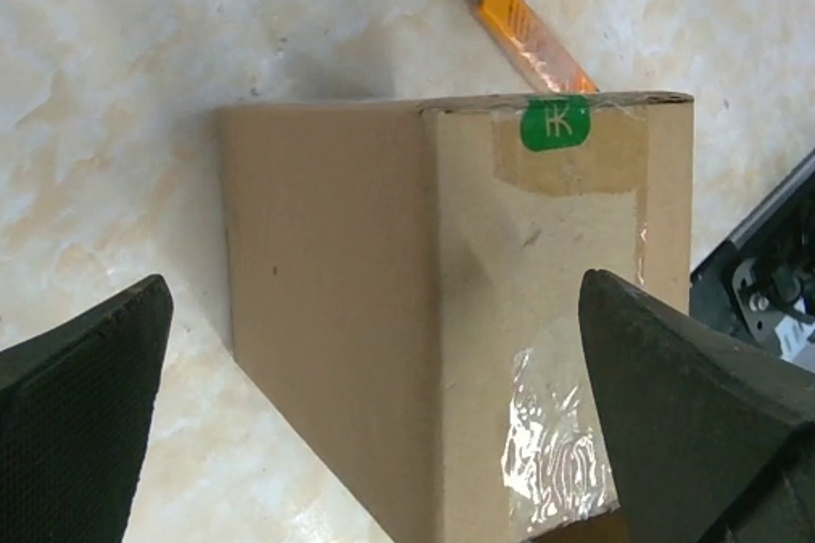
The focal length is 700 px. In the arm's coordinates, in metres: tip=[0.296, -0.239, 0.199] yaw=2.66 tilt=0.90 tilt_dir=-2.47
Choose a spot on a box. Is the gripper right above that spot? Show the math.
Box: pixel (426, 215)
Going straight down, the gripper lands at: (191, 214)
Error right in the image ≈ 0.016 m
Error up in the image ≈ 0.014 m
Image right, in the arm's axes = (cos(yaw), sin(yaw)) = (cos(2.66), sin(2.66)) = (-0.886, 0.463)
Image up, in the arm's axes = (-sin(yaw), cos(yaw)) = (-0.463, -0.886)
Move = error right · image right + error up · image up = 0.016 · (-0.886, 0.463) + 0.014 · (-0.463, -0.886) = (-0.021, -0.005) m
Goal = tip + move = (0.296, -0.239) + (-0.021, -0.005) = (0.275, -0.244) m
Length of the move = √((-0.021)² + (-0.005)²) = 0.022 m
Lined up (within 0.02 m)? 0.022 ≥ 0.02, so no
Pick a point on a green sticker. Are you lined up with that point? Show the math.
Green sticker: pixel (554, 124)
Going straight down, the gripper lands at: (191, 214)
Error right in the image ≈ 0.050 m
Error up in the image ≈ 0.035 m
Image right, in the arm's axes = (cos(yaw), sin(yaw)) = (cos(2.66), sin(2.66)) = (-0.886, 0.463)
Image up, in the arm's axes = (-sin(yaw), cos(yaw)) = (-0.463, -0.886)
Move = error right · image right + error up · image up = 0.050 · (-0.886, 0.463) + 0.035 · (-0.463, -0.886) = (-0.061, -0.008) m
Goal = tip + move = (0.296, -0.239) + (-0.061, -0.008) = (0.235, -0.247) m
Length of the move = √((-0.061)² + (-0.008)²) = 0.062 m
Lined up (within 0.02 m)? 0.062 ≥ 0.02, so no
